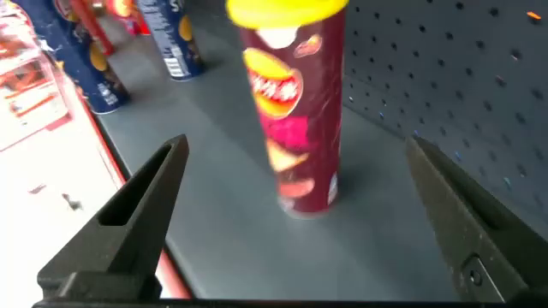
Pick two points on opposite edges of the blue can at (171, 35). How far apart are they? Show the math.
Real span ≈ 6.3 cm
Endpoints: (156, 43), (190, 27)
Span in the image = √((190 − 156)² + (43 − 27)²) = 38 px
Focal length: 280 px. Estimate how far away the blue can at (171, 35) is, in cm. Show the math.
Depth = focal length × real span / span in the image = 280 × 6.3 / 38 = 46.4 cm
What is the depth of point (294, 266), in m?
0.27
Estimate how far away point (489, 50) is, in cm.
23.2
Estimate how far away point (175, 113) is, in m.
0.46
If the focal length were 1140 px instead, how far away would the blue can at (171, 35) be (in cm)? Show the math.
Depth = focal length × real span / span in the image = 1140 × 6.3 / 38 = 189.0 cm
